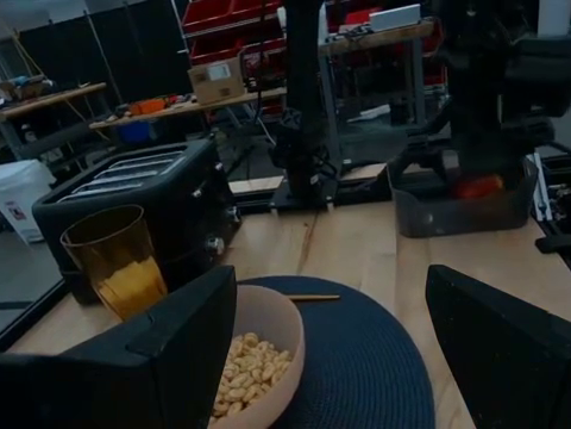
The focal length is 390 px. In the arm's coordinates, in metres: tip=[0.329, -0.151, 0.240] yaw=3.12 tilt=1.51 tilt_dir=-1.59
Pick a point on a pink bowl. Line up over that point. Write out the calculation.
Pink bowl: pixel (268, 316)
Where the gripper would land: below the picture
Error right in the picture ≈ -0.075 m
Error up in the picture ≈ 0.245 m
Picture right, in the arm's axes = (cos(yaw), sin(yaw)) = (cos(3.12), sin(3.12)) = (-1.000, 0.022)
Picture up, in the arm's axes = (-sin(yaw), cos(yaw)) = (-0.022, -1.000)
Move = error right * picture right + error up * picture up = -0.075 * (-1.000, 0.022) + 0.245 * (-0.022, -1.000) = (0.070, -0.247) m
Goal = tip + move = (0.329, -0.151) + (0.070, -0.247) = (0.399, -0.398) m
Distance to move = sqrt(0.070^2 + (-0.247)^2) = 0.257 m
Lined up before the move (within 0.02 m)? 0.257 >= 0.02, so no
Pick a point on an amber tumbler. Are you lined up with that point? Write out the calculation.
Amber tumbler: pixel (106, 240)
Where the gripper would land: below the picture
Error right in the picture ≈ -0.238 m
Error up in the picture ≈ 0.277 m
Picture right, in the arm's axes = (cos(yaw), sin(yaw)) = (cos(3.12), sin(3.12)) = (-1.000, 0.022)
Picture up, in the arm's axes = (-sin(yaw), cos(yaw)) = (-0.022, -1.000)
Move = error right * picture right + error up * picture up = -0.238 * (-1.000, 0.022) + 0.277 * (-0.022, -1.000) = (0.232, -0.282) m
Goal = tip + move = (0.329, -0.151) + (0.232, -0.282) = (0.561, -0.433) m
Distance to move = sqrt(0.232^2 + (-0.282)^2) = 0.365 m
Lined up (within 0.02 m)? 0.365 >= 0.02, so no
